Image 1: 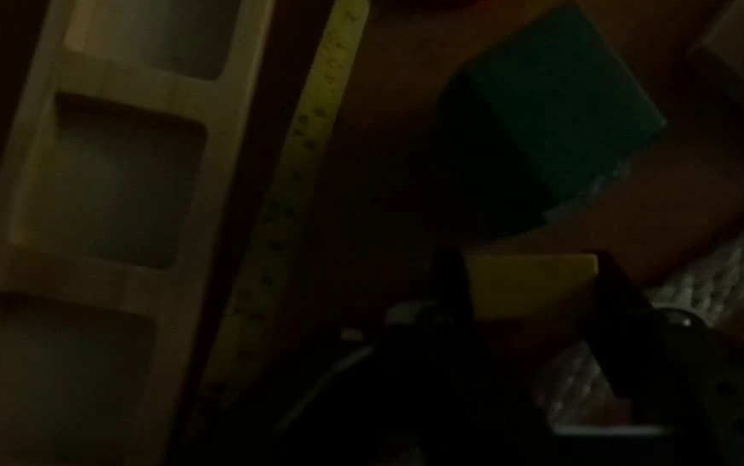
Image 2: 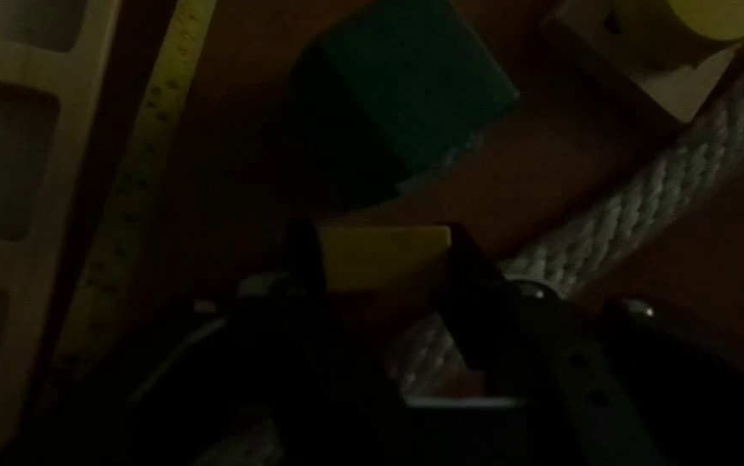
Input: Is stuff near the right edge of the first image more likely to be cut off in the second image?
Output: No.
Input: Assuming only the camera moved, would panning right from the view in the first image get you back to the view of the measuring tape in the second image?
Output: Yes.
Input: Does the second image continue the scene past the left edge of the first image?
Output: No.
